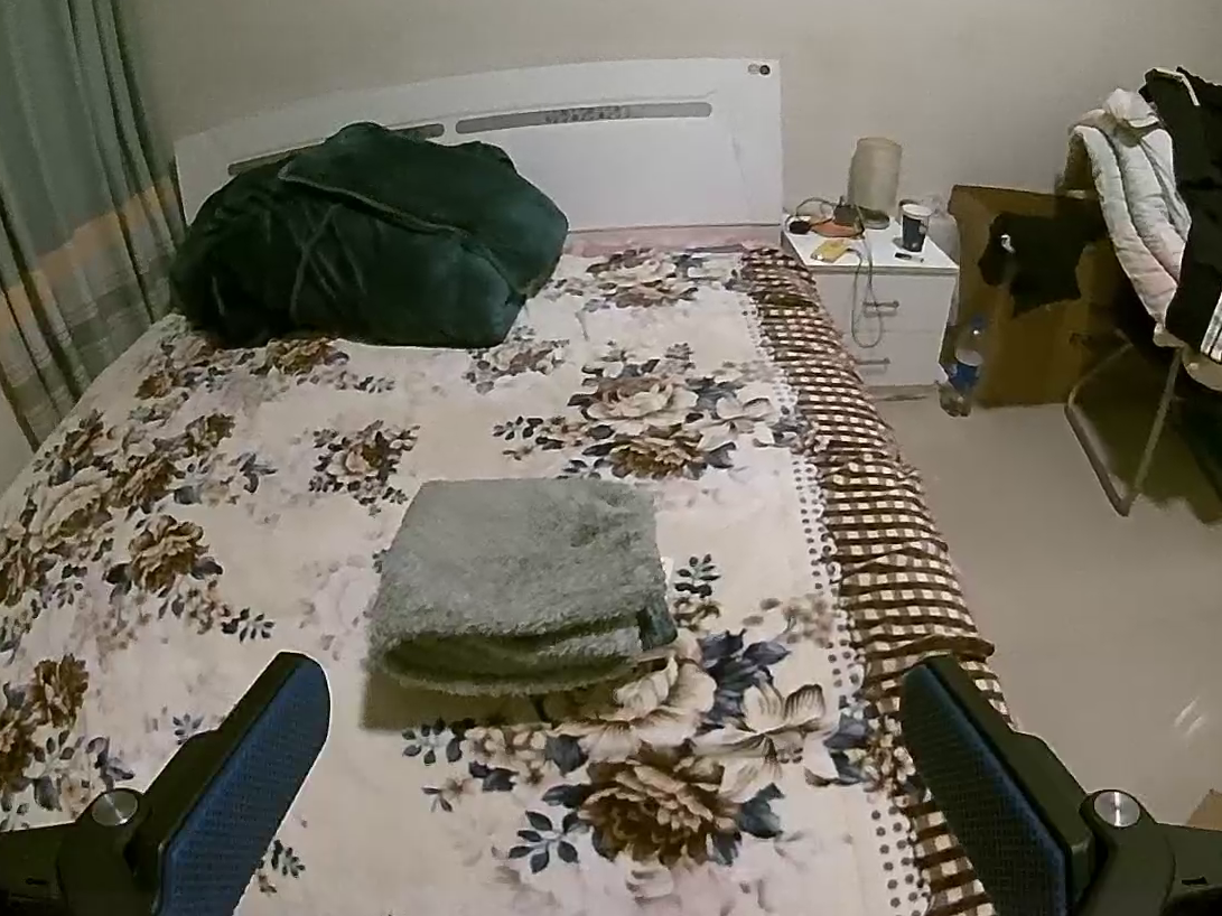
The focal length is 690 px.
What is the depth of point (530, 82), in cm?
160.4
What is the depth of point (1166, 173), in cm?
113.5
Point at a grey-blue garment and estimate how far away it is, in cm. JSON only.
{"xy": [507, 582], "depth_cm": 66.3}
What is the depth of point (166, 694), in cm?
72.0
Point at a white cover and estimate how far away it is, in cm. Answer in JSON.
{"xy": [1143, 174], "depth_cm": 118.4}
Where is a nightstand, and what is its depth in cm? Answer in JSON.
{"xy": [887, 315], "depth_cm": 169.0}
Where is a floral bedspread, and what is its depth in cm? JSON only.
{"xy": [626, 912], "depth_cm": 54.0}
